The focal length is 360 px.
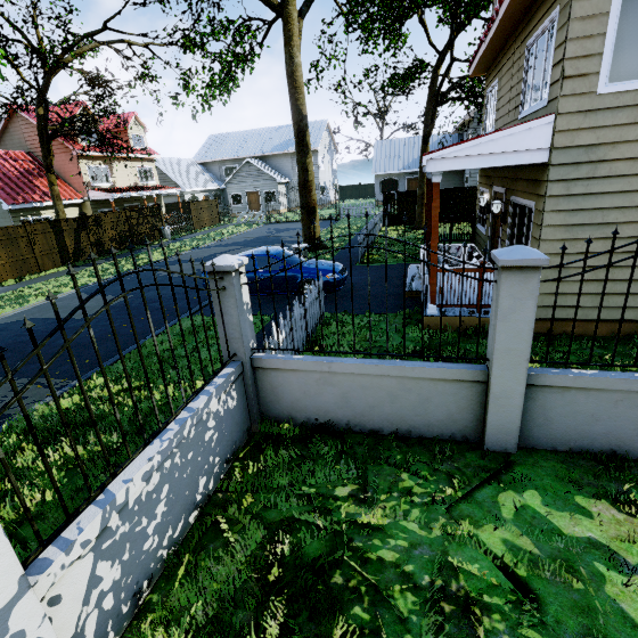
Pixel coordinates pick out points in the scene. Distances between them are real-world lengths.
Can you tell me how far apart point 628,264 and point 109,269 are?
19594 mm

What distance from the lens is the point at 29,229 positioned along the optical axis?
684 inches

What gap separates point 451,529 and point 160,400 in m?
4.72

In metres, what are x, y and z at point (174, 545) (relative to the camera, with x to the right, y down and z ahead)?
(-1.43, 2.23, 3.59)

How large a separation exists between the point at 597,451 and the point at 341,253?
13.7 metres

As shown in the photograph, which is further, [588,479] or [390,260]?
[390,260]

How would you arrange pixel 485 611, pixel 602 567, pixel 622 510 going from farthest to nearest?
1. pixel 622 510
2. pixel 602 567
3. pixel 485 611

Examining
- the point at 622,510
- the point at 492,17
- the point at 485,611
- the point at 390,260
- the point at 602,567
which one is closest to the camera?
the point at 485,611

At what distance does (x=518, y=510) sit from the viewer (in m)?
3.63

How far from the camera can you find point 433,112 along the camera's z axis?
1838 centimetres

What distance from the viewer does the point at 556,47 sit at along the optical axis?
5.90 metres

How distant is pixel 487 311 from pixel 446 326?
34.6 inches

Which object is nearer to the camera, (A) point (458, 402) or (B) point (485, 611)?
(B) point (485, 611)

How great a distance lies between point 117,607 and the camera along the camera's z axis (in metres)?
2.90

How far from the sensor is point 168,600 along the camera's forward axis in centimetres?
304

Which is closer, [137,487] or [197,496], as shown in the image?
[137,487]

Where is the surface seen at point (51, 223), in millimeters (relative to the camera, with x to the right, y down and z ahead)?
(-13885, -4951, 18541)

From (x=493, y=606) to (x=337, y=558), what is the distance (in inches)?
50.0

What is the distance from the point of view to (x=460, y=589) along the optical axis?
3.02m

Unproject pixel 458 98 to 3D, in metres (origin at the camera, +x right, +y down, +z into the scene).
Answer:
(6.72, -10.67, 17.64)

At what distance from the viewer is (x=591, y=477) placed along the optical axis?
3940 mm

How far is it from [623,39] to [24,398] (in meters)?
11.7

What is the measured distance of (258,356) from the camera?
16.2ft
